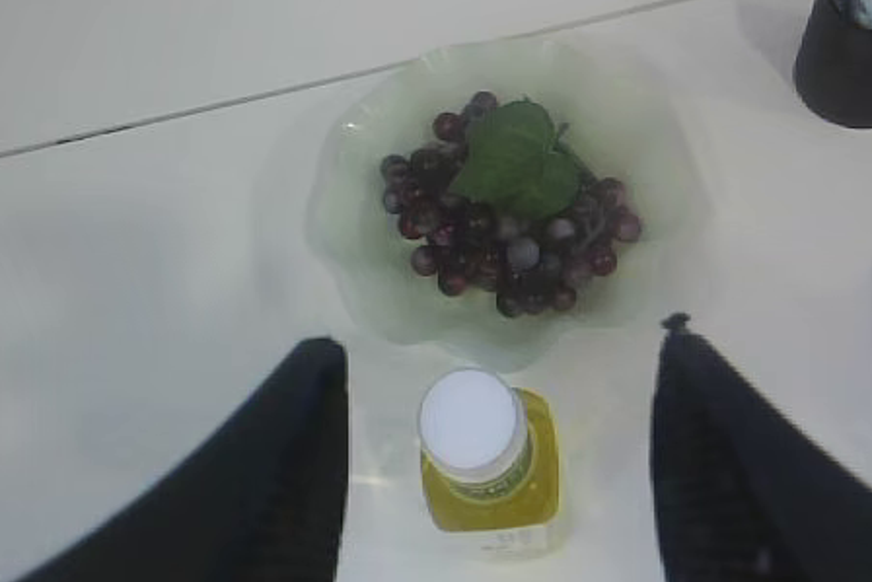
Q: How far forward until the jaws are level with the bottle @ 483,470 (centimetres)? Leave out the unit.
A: 18.9
